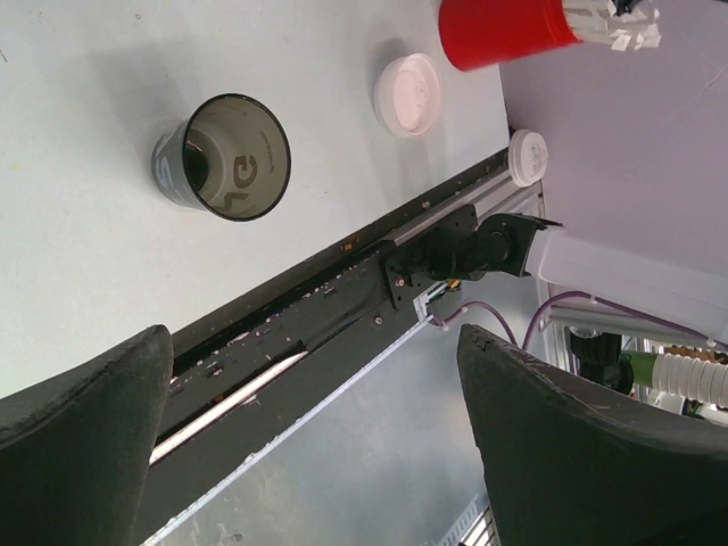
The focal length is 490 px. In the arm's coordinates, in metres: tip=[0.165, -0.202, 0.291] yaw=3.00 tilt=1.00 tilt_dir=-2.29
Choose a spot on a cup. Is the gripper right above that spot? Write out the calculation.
Cup: at (221, 156)
Spot straight below the gripper: (70, 271)
Offset right in the image ~ 0.121 m
Offset up in the image ~ 0.093 m
Image right, in the arm's axes = (cos(yaw), sin(yaw)) = (cos(3.00), sin(3.00)) = (-0.990, 0.141)
Image up, in the arm's axes = (-sin(yaw), cos(yaw)) = (-0.141, -0.990)
Move = offset right * image right + offset up * image up = 0.121 * (-0.990, 0.141) + 0.093 * (-0.141, -0.990) = (-0.133, -0.075) m
New position = tip + move = (0.165, -0.202) + (-0.133, -0.075) = (0.032, -0.277) m
Length of the move = sqrt((-0.133)**2 + (-0.075)**2) = 0.153 m
Lined up (within 0.02 m)? 0.153 >= 0.02, so no
